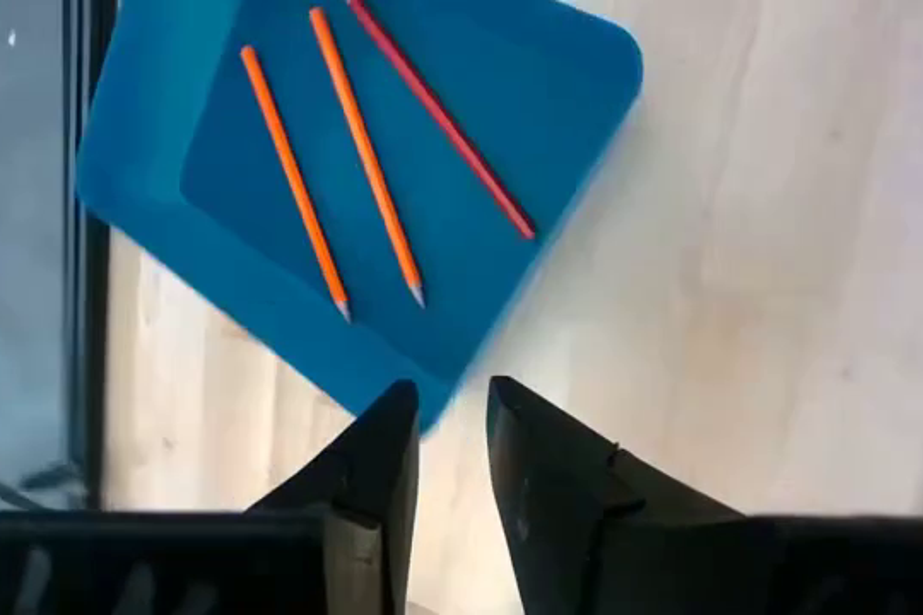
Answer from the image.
Sideways direction for the orange pencil at (x=250, y=58) to reach alignment with the gripper, in image terms: right.
If the orange pencil at (x=250, y=58) were picked up and set down at the blue tray at (x=530, y=67), it would have traveled across the image to the right.
If the blue tray at (x=530, y=67) were picked up and set down at the red pencil at (x=375, y=31), it would have traveled across the image to the left.
